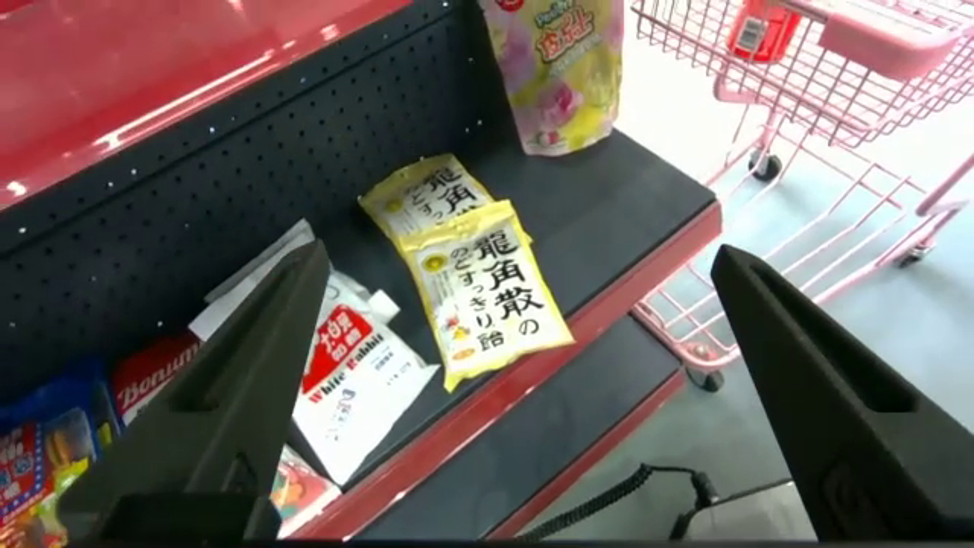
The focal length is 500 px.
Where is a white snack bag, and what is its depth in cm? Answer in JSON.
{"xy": [367, 373], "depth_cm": 48.2}
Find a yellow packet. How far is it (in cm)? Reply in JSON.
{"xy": [489, 303], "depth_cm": 51.4}
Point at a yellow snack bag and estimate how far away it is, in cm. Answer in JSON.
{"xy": [431, 191], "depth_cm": 61.1}
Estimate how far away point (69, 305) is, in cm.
49.4
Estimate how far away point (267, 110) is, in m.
0.494
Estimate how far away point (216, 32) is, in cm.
14.5
